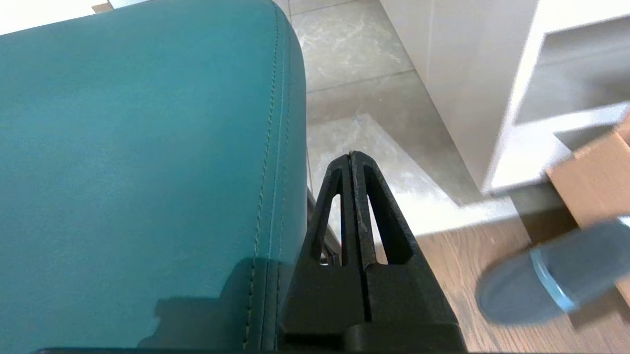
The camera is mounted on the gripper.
Question: In this photo, does the cardboard box seen at (612,185) lie less than 200 millimeters from the point the shot was taken from? (yes/no)
Answer: No

Question: In this photo, does the surface at (518,319) lie less than 1000 millimeters from the point the shot was taken from? (yes/no)
Answer: Yes

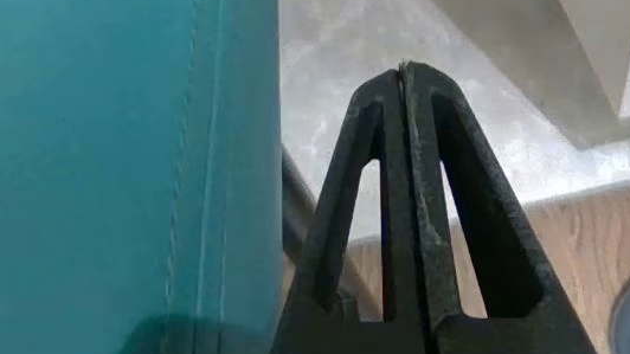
Question: In this photo, does the surface at (572,64) lie less than 500 millimeters from the point the shot was taken from? (yes/no)
Answer: No

Question: In this photo, does the surface at (33,148) lie less than 330 millimeters from the point the shot was taken from? (yes/no)
Answer: Yes

